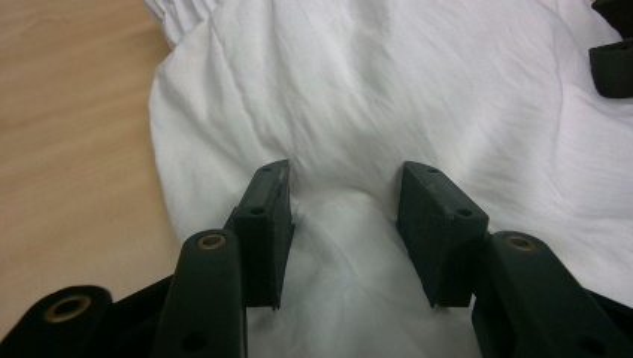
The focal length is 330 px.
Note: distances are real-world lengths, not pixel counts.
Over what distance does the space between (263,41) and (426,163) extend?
0.075 metres

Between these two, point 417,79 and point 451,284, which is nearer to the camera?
point 451,284

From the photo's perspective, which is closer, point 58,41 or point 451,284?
point 451,284

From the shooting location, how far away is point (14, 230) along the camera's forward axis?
0.108 metres

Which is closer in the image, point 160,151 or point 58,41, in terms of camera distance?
point 160,151

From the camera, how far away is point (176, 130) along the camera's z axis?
0.112 m

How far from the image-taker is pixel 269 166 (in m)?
0.099

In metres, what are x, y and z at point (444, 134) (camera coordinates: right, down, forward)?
(0.043, -0.015, 0.109)

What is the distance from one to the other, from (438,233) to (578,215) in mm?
55

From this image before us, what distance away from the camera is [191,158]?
105 mm

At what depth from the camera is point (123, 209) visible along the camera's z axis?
0.371 ft

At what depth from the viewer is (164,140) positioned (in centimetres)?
10.9

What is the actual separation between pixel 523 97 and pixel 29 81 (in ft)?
0.675

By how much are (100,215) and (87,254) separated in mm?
14

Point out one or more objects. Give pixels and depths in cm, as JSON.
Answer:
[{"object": "garment", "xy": [388, 105], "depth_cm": 10.8}]

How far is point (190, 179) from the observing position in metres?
0.101

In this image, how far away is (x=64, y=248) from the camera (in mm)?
105

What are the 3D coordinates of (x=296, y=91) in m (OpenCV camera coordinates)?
(-0.007, -0.030, 0.112)
